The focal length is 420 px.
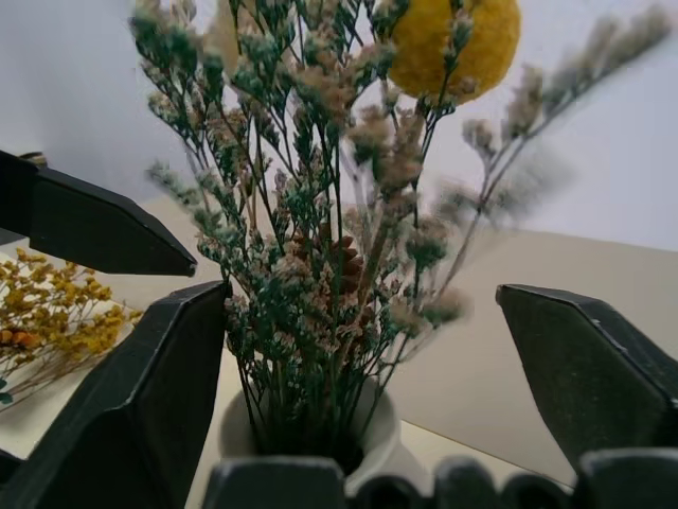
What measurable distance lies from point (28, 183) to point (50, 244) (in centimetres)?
2.0

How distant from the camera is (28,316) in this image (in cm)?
34.5

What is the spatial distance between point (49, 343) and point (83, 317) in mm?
75

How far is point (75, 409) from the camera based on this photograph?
0.056 meters

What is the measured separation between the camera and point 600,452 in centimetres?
6.7

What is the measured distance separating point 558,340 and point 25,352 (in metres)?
0.391

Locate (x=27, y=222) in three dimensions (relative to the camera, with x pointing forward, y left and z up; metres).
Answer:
(0.136, 0.101, 0.010)

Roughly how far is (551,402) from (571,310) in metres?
0.020

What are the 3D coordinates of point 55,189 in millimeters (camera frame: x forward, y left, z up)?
(131, 88, 20)

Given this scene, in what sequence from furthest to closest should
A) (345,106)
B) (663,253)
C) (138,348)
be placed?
1. (663,253)
2. (345,106)
3. (138,348)

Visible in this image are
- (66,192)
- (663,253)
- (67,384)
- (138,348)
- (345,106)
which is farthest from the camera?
(663,253)

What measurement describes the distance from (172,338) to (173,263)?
79 mm

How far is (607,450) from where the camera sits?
0.066m

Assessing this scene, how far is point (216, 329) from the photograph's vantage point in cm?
9.0

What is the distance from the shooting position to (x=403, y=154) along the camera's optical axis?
8.8 centimetres

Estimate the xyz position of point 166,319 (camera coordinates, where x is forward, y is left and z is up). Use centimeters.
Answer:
(7.2, 2.9, -1.1)

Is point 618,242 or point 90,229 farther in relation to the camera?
point 618,242

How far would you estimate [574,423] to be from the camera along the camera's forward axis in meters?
0.073

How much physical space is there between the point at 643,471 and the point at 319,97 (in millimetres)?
78

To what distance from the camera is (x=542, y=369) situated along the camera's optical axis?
0.083 metres

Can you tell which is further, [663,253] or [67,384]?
[663,253]

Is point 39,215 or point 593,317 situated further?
point 39,215

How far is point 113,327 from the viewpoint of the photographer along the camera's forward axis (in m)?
0.362
